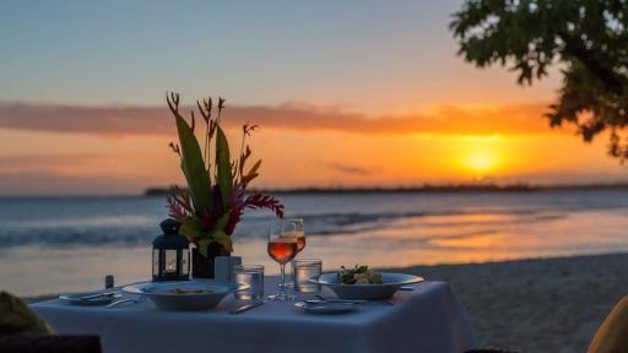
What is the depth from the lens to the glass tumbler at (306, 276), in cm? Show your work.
Opposite edges: (307, 258), (307, 292)
Physical size across the line of sight ≈ 12.2 cm
Size in pixels = 292 - 258 = 34 px
Focal length ≈ 780 px
Depth = focal length · physical size / size in pixels = 780 · 12.2 / 34 = 279.9 cm
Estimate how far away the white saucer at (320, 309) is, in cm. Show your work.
Opposite edges: (296, 306), (353, 307)
Physical size across the line of sight ≈ 16.8 cm
Size in pixels = √((353 - 296)² + (307 - 306)²) = 57 px
Depth = focal length · physical size / size in pixels = 780 · 16.8 / 57 = 229.9 cm
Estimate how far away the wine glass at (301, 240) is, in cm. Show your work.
Opposite edges: (286, 218), (293, 259)
Physical size across the line of sight ≈ 14.8 cm
Size in pixels = √((293 - 286)² + (259 - 218)²) = 42 px
Depth = focal length · physical size / size in pixels = 780 · 14.8 / 42 = 274.9 cm
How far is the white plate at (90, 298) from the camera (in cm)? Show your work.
Opposite edges: (59, 299), (121, 296)
Physical size across the line of sight ≈ 19.9 cm
Size in pixels = √((121 - 59)² + (299 - 296)²) = 62 px
Depth = focal length · physical size / size in pixels = 780 · 19.9 / 62 = 250.4 cm
